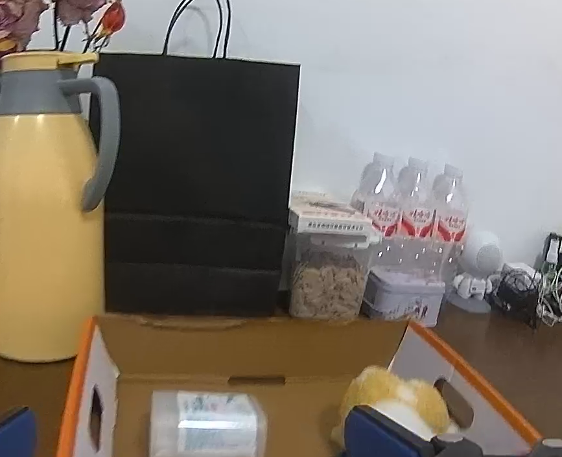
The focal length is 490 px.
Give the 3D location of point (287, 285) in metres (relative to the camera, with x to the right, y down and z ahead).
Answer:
(0.009, 0.078, 0.666)

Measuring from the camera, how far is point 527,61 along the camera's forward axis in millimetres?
766

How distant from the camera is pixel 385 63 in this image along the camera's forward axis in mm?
715

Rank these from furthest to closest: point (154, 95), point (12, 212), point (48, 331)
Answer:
point (154, 95), point (48, 331), point (12, 212)

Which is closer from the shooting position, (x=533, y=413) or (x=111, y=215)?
(x=533, y=413)

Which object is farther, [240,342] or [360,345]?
[360,345]

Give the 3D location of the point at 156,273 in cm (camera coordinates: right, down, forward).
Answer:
(-15.7, 5.7, 59.6)

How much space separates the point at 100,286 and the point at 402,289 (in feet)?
1.304

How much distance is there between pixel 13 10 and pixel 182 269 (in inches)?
14.65

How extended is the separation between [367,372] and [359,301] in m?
0.271

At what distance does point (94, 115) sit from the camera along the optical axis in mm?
544

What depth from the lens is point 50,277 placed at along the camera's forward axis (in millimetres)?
426

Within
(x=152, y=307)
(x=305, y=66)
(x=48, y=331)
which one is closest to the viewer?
(x=48, y=331)

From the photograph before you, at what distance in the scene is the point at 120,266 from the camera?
1.923 feet

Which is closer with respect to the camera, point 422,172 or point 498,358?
point 498,358

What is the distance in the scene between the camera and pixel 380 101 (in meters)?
0.727

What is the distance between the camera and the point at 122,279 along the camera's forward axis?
0.589 metres

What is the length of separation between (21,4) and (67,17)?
0.176ft

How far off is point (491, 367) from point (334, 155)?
1.244 ft

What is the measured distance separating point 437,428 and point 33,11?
54.5 centimetres

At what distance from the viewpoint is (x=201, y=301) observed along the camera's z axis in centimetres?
61.3

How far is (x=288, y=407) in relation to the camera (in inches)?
17.07

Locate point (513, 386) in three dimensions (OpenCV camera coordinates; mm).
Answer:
(295, 180, 526)
